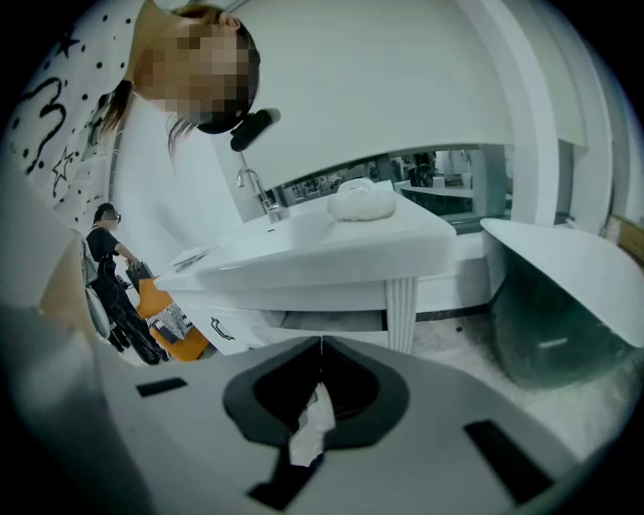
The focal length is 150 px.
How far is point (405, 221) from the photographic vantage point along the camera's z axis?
22.2 cm

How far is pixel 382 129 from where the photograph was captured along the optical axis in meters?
0.546

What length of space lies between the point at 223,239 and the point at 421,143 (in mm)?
1161

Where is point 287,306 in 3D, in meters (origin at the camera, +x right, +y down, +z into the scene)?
(-0.075, 0.094, 0.298)

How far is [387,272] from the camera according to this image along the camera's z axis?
157 mm

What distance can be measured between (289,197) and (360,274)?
48.86 inches

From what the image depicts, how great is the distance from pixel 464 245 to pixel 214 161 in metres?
1.442

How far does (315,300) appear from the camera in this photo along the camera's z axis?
0.267 metres

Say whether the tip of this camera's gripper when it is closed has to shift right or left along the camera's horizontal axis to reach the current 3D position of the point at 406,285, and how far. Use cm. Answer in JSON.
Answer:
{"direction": "right", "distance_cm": 12.6}

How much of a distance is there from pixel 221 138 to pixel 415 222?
1.054 m

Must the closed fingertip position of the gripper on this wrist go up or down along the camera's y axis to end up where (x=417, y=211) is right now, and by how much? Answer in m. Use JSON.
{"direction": "up", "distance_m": 0.132}

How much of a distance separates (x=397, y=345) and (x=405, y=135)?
2.706ft

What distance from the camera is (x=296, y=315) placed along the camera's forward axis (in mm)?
404

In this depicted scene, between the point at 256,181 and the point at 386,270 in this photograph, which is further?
the point at 256,181

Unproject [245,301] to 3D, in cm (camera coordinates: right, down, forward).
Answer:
(-18.8, 9.8, 33.2)

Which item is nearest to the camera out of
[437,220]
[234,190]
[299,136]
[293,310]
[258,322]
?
[437,220]

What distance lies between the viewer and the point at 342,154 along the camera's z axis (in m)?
0.653

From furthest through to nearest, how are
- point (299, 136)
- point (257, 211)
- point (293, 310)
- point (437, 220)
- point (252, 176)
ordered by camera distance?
point (257, 211), point (299, 136), point (252, 176), point (293, 310), point (437, 220)

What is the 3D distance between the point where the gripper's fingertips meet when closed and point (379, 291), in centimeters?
15.1

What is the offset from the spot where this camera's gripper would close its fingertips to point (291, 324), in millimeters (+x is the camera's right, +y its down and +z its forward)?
(-80, 117, 275)

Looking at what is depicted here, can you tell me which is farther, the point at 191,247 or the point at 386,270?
the point at 191,247

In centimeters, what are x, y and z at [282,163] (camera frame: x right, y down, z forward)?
(-23.0, -53.3, 74.0)

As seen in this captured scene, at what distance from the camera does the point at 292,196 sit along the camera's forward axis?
126.2cm

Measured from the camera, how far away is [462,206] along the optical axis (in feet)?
3.389

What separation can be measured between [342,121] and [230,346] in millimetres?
1174

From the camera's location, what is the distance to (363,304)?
245 mm
